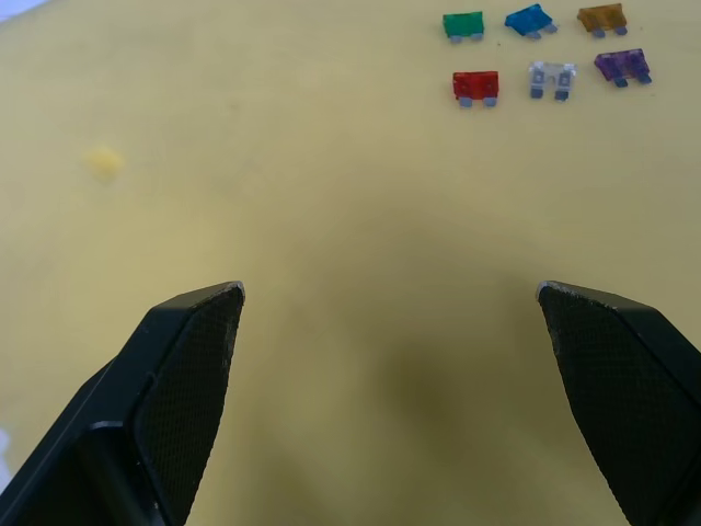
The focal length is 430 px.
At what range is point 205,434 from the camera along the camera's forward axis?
7.7 centimetres

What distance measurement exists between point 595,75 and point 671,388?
16.1cm

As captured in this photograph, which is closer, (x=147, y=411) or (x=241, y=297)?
(x=147, y=411)

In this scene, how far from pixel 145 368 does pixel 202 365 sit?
1.5 cm

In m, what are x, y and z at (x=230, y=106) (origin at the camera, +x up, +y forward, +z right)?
(0.073, 0.200, -0.056)

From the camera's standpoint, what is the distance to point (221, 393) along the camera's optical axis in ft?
0.284

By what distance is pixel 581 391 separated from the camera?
8.4cm

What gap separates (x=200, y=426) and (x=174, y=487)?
0.038 ft

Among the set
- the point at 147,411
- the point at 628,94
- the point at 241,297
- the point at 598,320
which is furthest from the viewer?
the point at 628,94

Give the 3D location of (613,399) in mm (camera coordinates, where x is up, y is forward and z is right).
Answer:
(-23, 72, 45)

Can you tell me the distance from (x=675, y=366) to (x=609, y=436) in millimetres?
19

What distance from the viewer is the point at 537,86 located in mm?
176

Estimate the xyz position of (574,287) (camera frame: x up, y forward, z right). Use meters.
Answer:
(-0.006, 0.094, 0.049)

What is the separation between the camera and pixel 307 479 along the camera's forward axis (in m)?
0.091

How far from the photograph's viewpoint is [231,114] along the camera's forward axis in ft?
0.647

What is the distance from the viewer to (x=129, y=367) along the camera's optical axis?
0.061 m

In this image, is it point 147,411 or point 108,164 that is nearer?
point 147,411

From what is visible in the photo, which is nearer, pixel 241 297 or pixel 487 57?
pixel 241 297

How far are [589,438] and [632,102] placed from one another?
0.145 meters

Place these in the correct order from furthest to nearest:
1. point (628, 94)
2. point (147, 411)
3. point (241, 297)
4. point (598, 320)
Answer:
1. point (628, 94)
2. point (241, 297)
3. point (598, 320)
4. point (147, 411)

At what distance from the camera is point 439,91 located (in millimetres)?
185

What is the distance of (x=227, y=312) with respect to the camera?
92 millimetres

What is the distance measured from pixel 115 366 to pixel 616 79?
20.0cm
